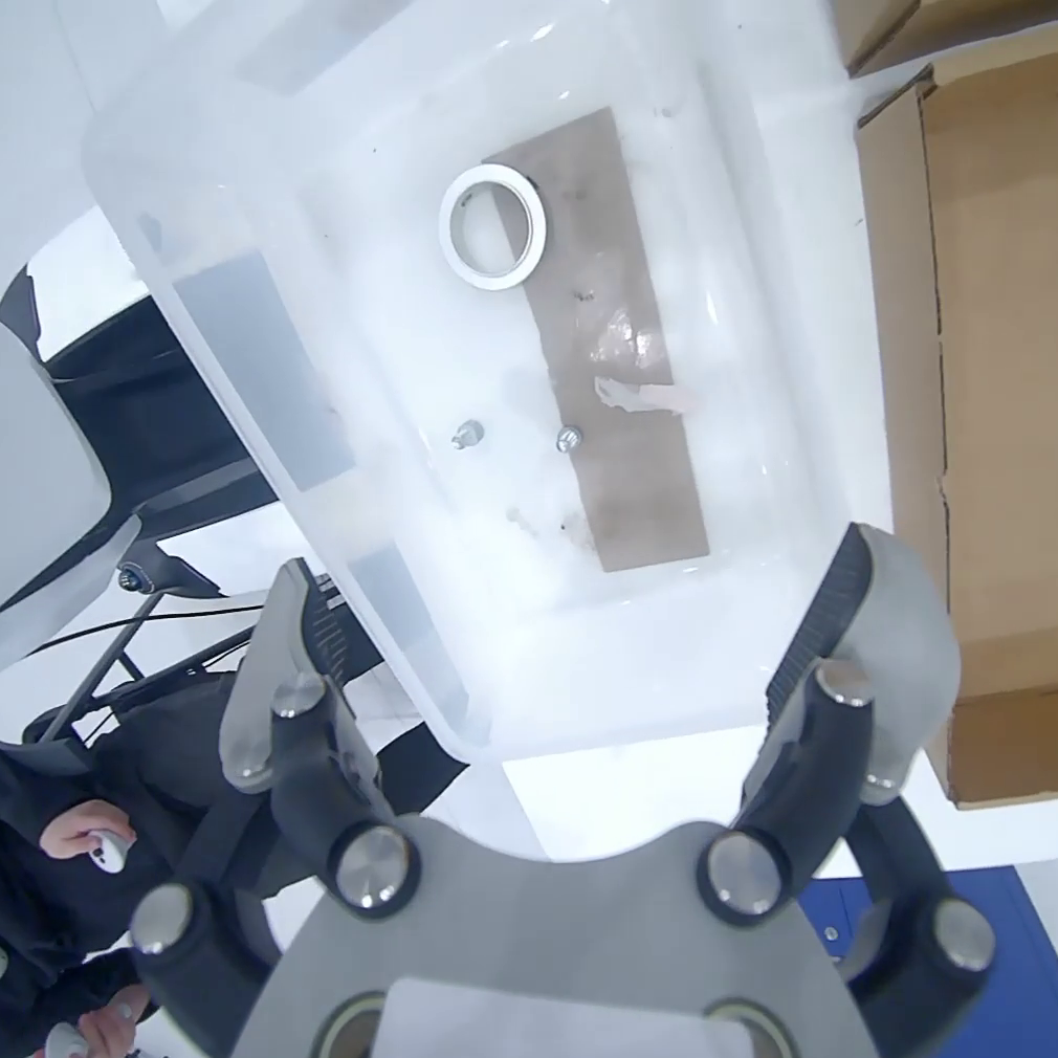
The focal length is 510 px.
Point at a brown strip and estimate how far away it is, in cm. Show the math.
Location: (622, 313)
Edges: (551, 131), (651, 565)
Span in pixels = sqrt((651 - 551)**2 + (565 - 131)**2) = 445 px
Physical span ~ 21.5 cm
Depth = focal length * physical span / span in pixels = 510 * 21.5 / 445 = 24.6 cm
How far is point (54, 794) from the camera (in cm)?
67.7
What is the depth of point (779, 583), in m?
0.28
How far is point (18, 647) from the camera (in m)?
0.27
